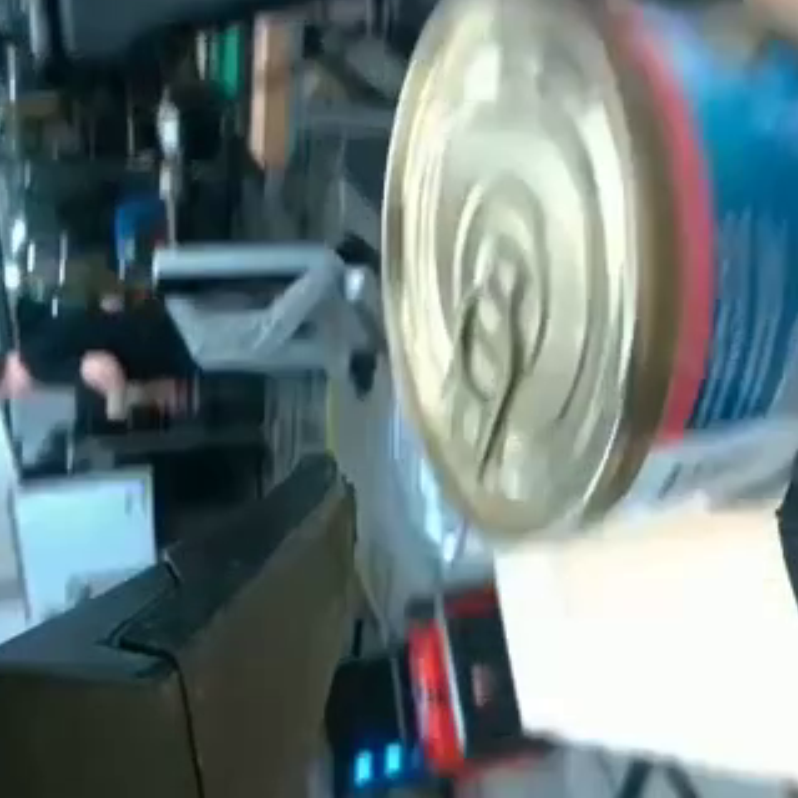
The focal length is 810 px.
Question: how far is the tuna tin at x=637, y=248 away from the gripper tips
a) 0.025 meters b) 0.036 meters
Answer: b

